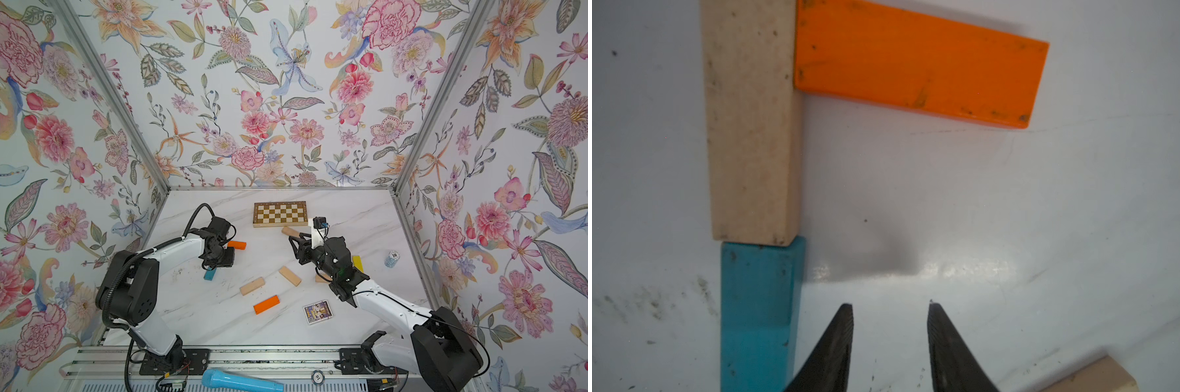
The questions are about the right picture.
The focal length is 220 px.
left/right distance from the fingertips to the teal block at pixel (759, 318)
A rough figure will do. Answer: 6 cm to the left
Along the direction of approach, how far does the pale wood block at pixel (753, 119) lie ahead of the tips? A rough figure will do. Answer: ~2 cm
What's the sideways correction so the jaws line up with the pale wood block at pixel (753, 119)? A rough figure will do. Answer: 5 cm to the left
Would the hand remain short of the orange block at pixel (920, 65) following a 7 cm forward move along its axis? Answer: nope
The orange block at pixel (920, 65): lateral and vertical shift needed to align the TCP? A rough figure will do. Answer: 1 cm to the right and 9 cm up
